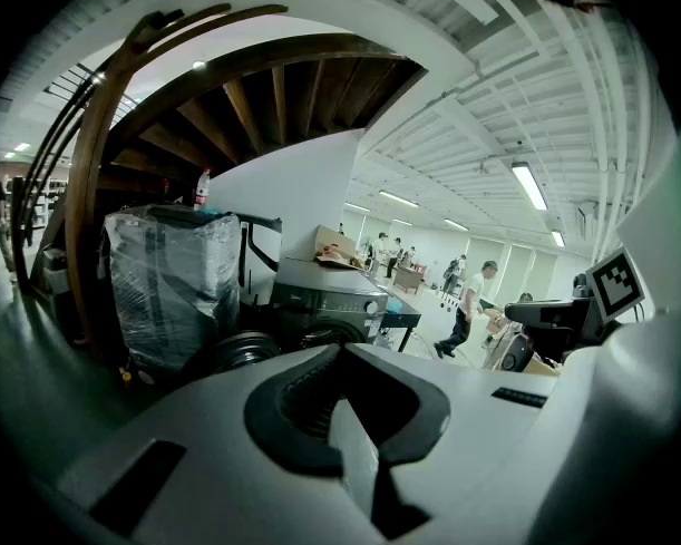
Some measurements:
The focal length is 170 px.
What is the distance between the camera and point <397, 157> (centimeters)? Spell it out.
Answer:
Two hundred thirty-seven centimetres.
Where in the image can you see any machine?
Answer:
<326, 303>
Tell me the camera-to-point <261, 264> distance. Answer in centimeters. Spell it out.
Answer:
One hundred forty-one centimetres.
